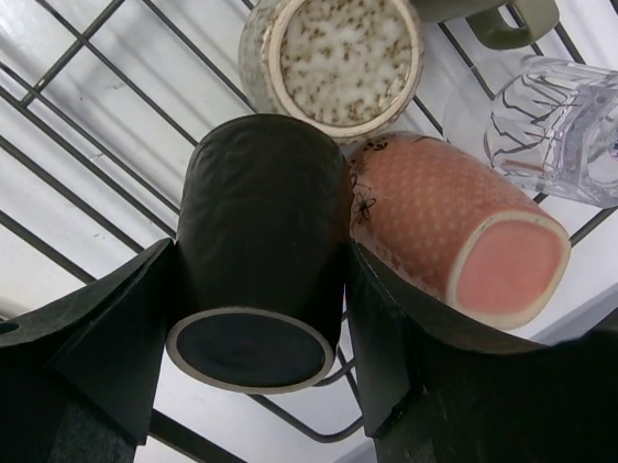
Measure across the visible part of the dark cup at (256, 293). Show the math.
Actual span ≈ 9.3 cm
Edges: (248, 391), (273, 115)
Span in pixels = √((273 − 248)² + (391 − 115)²) = 277 px
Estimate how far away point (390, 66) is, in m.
0.165
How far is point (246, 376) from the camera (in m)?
0.133
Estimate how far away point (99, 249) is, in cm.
23.5
